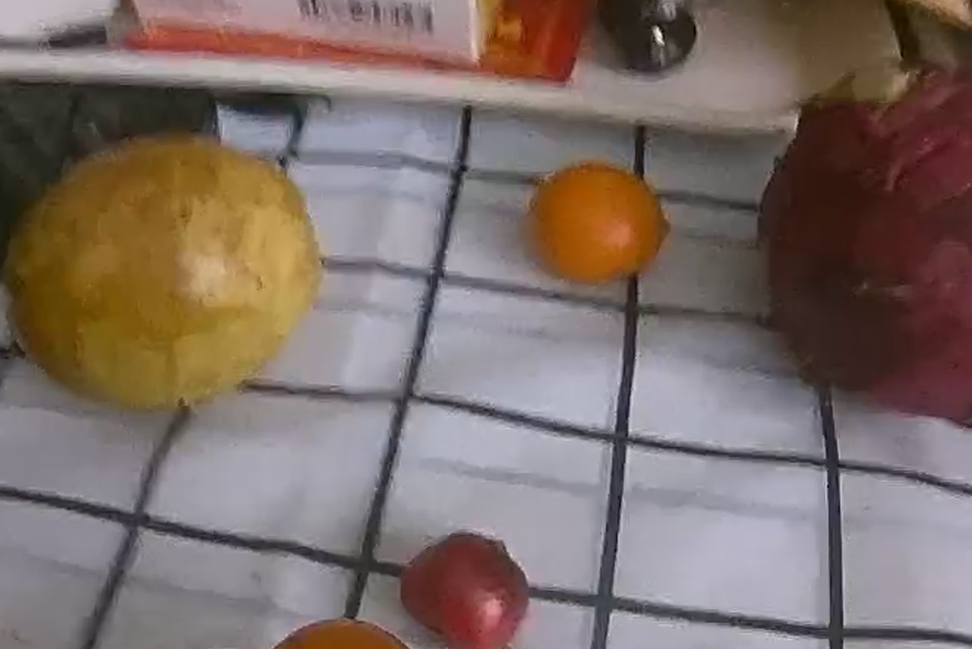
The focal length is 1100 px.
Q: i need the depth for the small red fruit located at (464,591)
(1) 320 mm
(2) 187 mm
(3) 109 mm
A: (2) 187 mm
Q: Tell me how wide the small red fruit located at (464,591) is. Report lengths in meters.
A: 0.021 m
